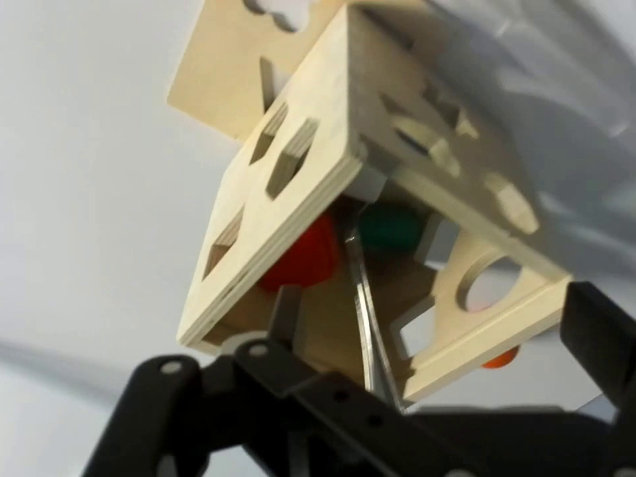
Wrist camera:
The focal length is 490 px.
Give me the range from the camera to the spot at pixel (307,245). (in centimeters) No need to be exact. It's roughly 29 centimeters from the lens.
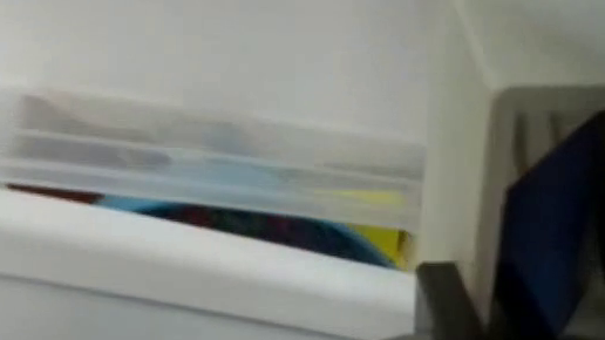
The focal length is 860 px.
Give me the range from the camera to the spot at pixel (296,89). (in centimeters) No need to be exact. It's roughly 38 centimeters from the lens.
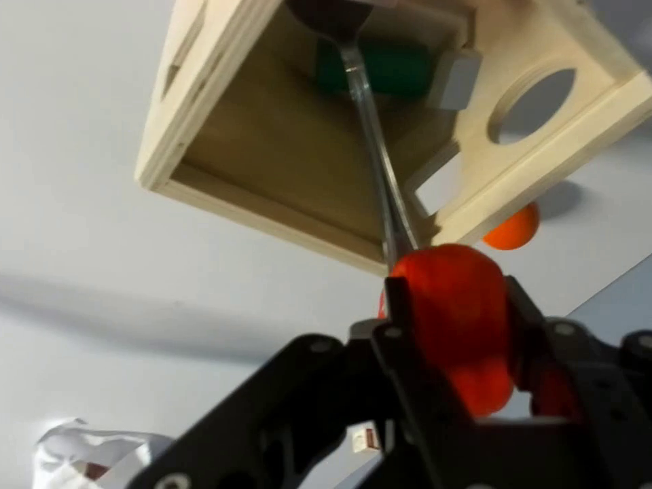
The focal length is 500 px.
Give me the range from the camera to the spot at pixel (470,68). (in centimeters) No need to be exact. It's roughly 26 centimeters from the lens.
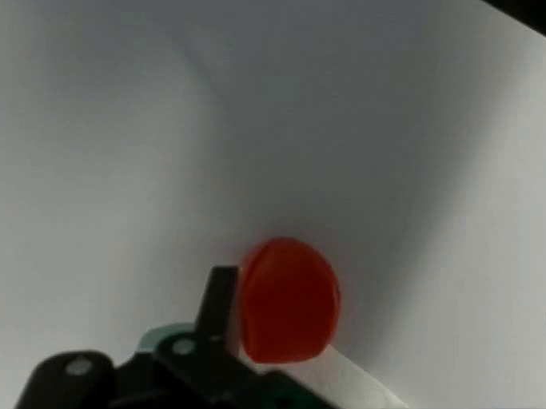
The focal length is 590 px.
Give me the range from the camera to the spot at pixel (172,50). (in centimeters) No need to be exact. It's roughly 28 centimeters from the lens.
